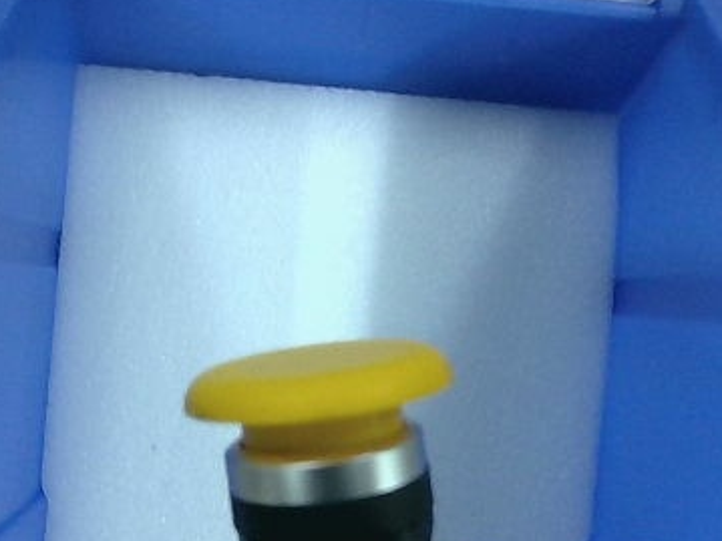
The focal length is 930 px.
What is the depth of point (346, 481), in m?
0.13
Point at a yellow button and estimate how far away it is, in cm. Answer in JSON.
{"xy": [314, 399], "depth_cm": 13.4}
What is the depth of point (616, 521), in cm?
27.6
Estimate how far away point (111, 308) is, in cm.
29.1
